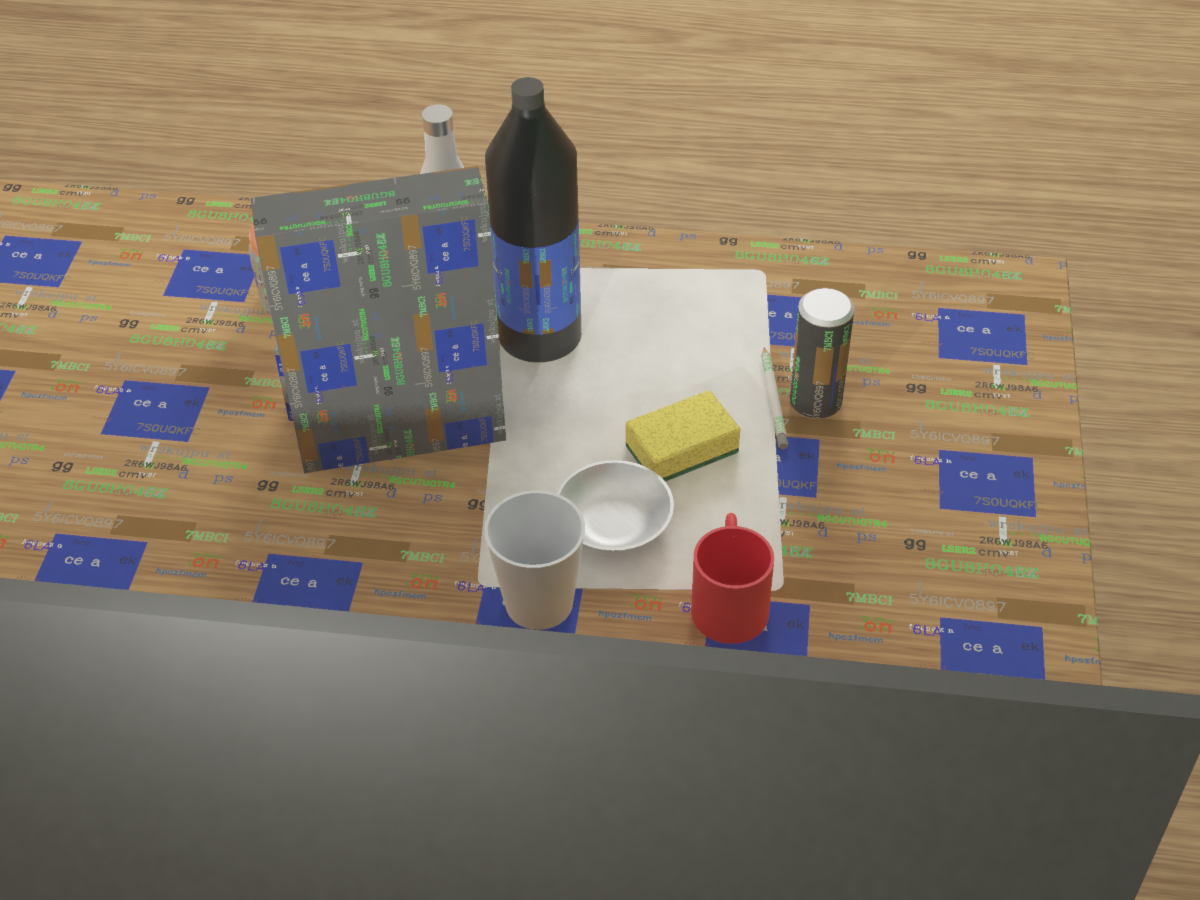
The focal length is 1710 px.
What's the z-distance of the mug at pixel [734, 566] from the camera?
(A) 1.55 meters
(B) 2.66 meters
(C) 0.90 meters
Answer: A
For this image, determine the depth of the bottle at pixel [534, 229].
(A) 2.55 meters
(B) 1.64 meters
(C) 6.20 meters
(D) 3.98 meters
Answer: B
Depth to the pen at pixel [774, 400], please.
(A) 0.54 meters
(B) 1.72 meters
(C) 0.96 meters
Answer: B
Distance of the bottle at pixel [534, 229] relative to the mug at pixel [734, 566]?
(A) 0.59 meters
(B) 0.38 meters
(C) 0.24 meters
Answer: B
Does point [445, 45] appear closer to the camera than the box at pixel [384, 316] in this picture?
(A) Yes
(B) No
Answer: B
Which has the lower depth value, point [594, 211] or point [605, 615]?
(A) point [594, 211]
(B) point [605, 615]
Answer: B
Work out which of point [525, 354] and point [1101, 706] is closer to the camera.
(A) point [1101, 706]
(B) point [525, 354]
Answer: A
